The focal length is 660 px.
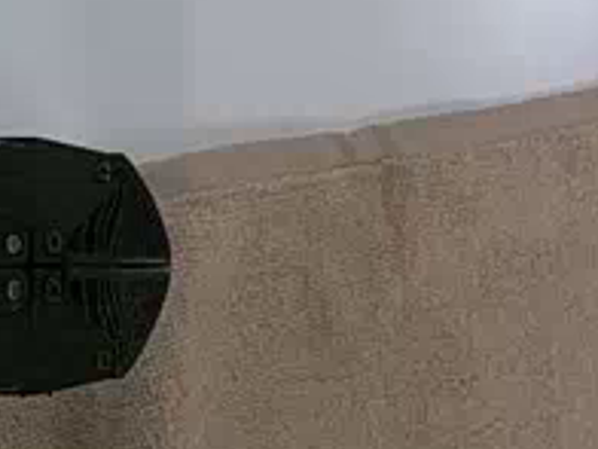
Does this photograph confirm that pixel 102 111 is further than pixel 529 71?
No

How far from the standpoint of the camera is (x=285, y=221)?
0.232m

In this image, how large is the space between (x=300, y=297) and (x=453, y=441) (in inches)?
3.68

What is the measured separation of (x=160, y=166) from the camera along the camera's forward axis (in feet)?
0.719

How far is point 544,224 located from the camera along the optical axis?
269mm

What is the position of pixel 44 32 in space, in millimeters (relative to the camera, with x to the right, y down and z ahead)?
(-74, -56, 211)

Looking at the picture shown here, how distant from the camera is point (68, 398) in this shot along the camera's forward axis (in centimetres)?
21.6

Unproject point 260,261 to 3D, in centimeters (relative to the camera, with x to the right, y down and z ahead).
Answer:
(-1.2, 1.3, 23.1)

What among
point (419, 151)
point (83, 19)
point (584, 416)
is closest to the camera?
point (83, 19)

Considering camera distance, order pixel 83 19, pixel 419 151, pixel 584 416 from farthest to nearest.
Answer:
pixel 584 416, pixel 419 151, pixel 83 19

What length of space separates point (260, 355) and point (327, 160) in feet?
0.239

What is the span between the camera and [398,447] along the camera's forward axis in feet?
0.841

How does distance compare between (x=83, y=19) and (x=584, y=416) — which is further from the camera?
(x=584, y=416)

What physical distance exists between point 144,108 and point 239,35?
0.130 ft

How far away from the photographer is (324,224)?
0.238m

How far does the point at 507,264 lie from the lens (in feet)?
0.869

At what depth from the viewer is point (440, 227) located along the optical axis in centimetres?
25.3

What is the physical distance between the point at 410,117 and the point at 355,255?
0.185 ft

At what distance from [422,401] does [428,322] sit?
1.29 inches

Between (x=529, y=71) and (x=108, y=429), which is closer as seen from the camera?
(x=108, y=429)

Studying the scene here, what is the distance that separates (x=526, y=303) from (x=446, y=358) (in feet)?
0.142

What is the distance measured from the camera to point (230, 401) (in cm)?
23.2

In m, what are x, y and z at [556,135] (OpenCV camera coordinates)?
(0.108, -0.037, 0.268)
